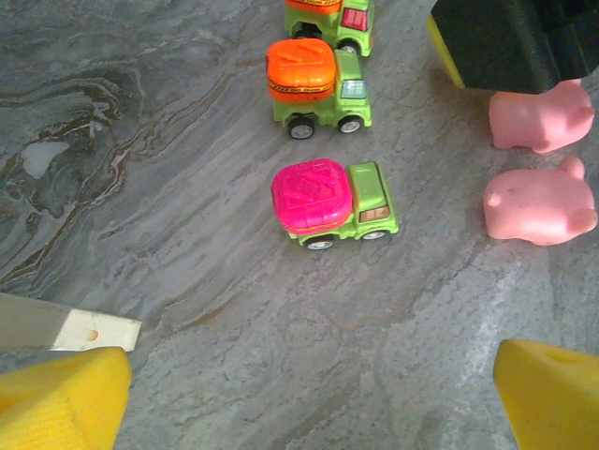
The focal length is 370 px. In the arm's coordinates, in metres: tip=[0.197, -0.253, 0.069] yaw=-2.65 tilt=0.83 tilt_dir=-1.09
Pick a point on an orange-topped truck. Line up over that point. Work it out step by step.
Orange-topped truck: pixel (316, 84)
Going straight down, the gripper lands at: (308, 366)
Offset right in the image ≈ 0.004 m
Offset up in the image ≈ 0.109 m
Image right, in the arm's axes = (cos(yaw), sin(yaw)) = (cos(-2.65), sin(-2.65)) = (-0.882, -0.472)
Image up, in the arm's axes = (-sin(yaw), cos(yaw)) = (0.472, -0.882)
Move = offset right × image right + offset up × image up = 0.004 × (-0.882, -0.472) + 0.109 × (0.472, -0.882) = (0.048, -0.098) m
Goal = tip + move = (0.197, -0.253) + (0.048, -0.098) = (0.245, -0.351) m
Length of the move = √(0.048² + (-0.098)²) = 0.109 m
Lined up before the move (within 0.02 m)? 0.109 ≥ 0.02, so no
